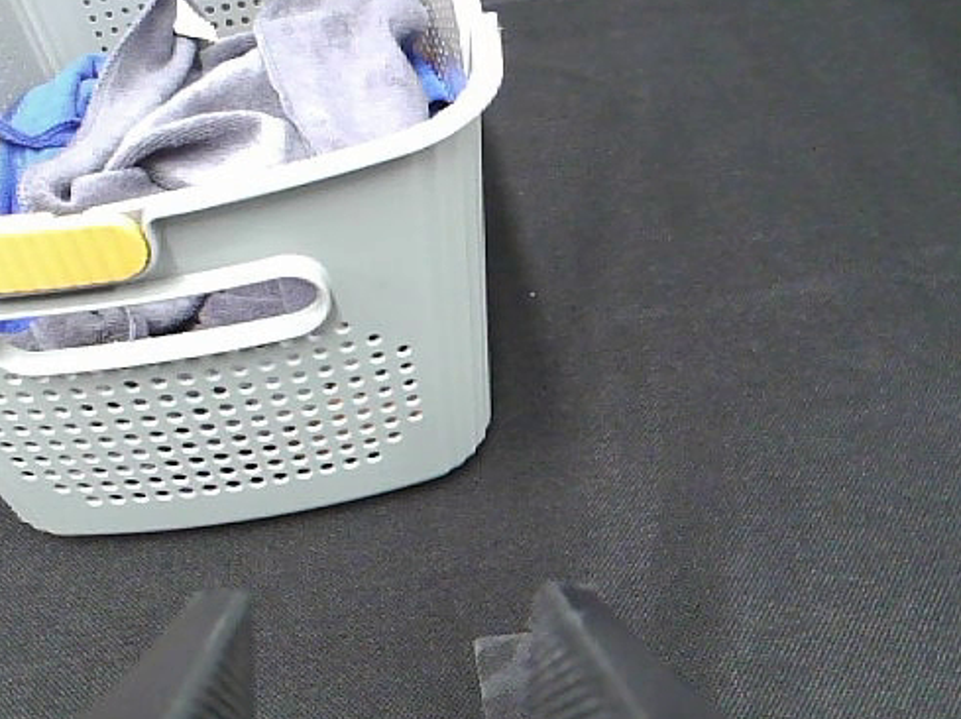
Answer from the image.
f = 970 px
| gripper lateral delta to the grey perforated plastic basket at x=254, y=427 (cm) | left by 4.9 |
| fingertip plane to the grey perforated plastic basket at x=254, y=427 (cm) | 25.6 |
